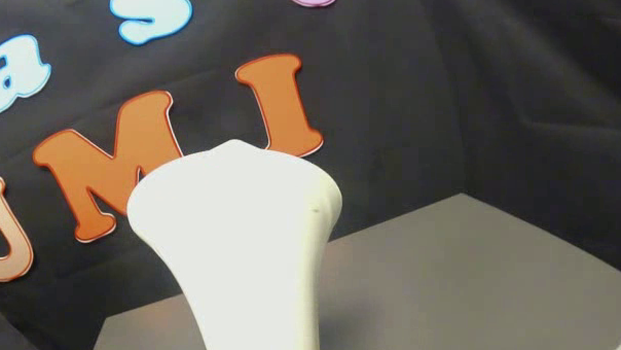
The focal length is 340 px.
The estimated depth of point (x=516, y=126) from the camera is 880 millimetres.
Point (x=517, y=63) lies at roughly 801 millimetres from the camera.
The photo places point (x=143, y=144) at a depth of 758 millimetres.
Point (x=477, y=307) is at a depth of 239 millimetres.
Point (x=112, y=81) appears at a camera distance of 709 millimetres.
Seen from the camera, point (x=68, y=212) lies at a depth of 694 millimetres.
